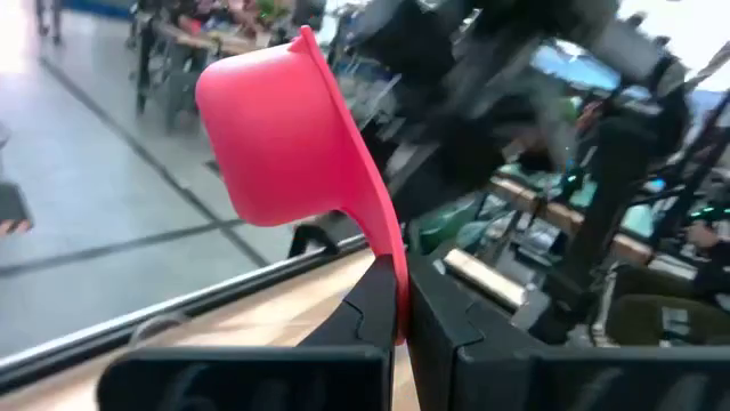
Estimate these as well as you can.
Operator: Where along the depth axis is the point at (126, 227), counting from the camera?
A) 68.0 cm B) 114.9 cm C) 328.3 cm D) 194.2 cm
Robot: D)
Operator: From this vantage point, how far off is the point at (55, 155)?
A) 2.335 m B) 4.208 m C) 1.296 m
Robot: A)
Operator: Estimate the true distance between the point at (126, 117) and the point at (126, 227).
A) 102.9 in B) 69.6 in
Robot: B)
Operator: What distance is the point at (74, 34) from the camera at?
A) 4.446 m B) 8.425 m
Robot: A)
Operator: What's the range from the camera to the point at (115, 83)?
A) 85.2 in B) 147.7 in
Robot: B)
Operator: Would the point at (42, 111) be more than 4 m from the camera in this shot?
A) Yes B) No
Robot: B)
